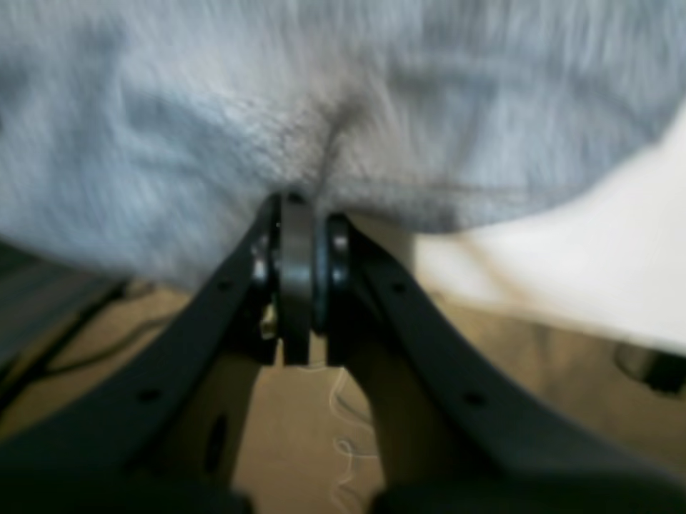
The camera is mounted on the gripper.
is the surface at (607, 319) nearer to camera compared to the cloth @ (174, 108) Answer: No.
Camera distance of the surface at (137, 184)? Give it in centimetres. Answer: 13.7
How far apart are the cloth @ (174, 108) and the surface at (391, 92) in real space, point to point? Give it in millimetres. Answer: 69
